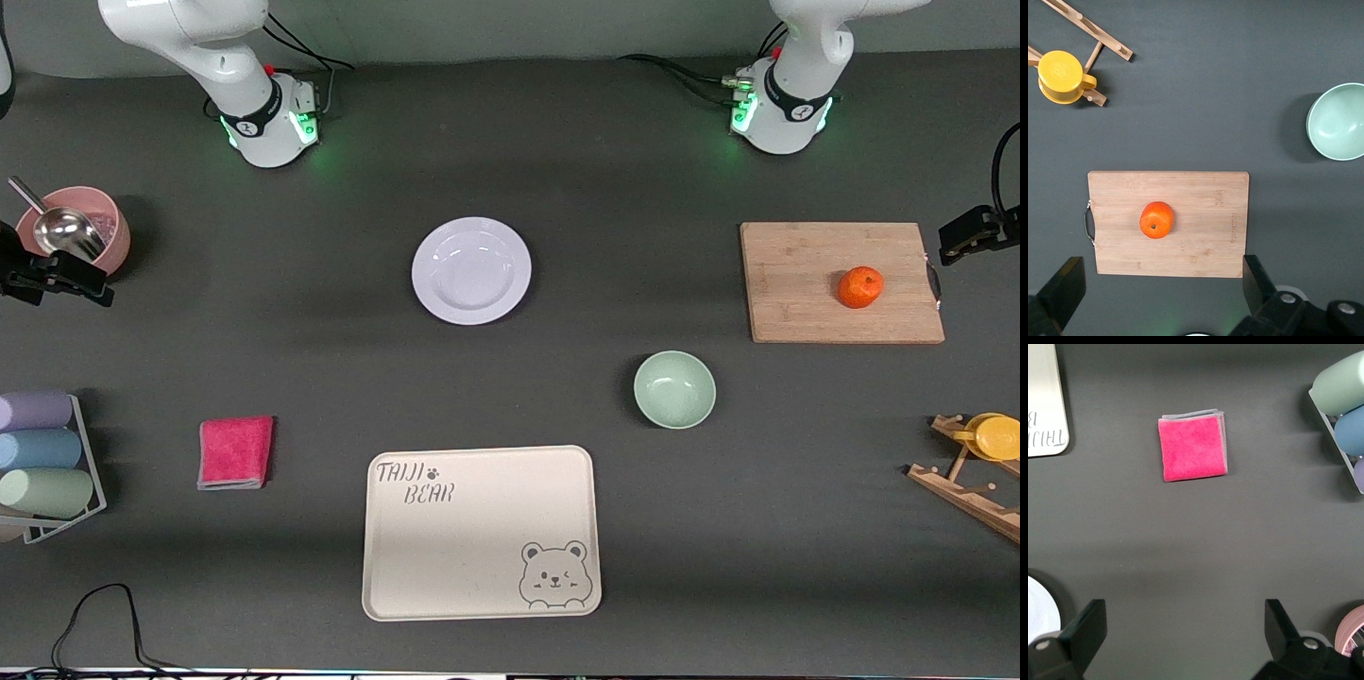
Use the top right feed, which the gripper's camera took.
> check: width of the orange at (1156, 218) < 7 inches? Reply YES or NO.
YES
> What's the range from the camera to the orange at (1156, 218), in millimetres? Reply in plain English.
The depth of the orange at (1156, 218) is 518 millimetres.
